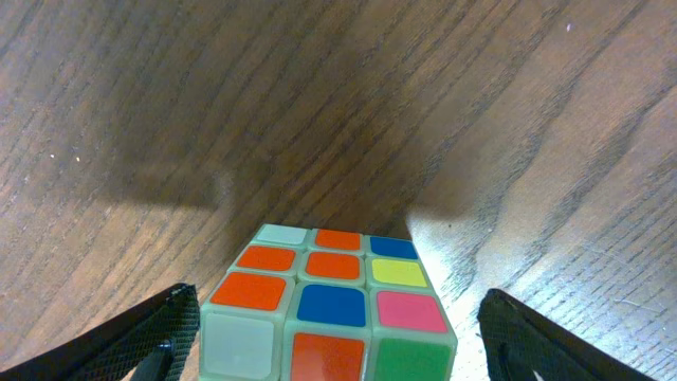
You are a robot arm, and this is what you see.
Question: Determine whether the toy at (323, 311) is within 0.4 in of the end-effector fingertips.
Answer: no

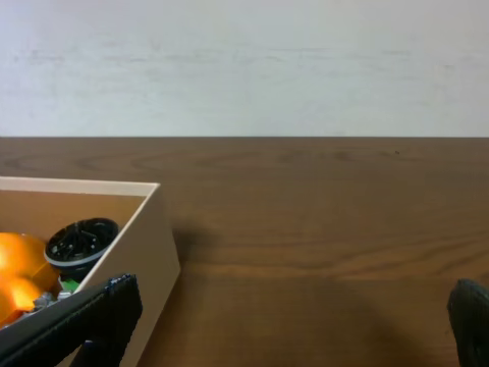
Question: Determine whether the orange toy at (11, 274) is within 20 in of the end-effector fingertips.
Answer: yes

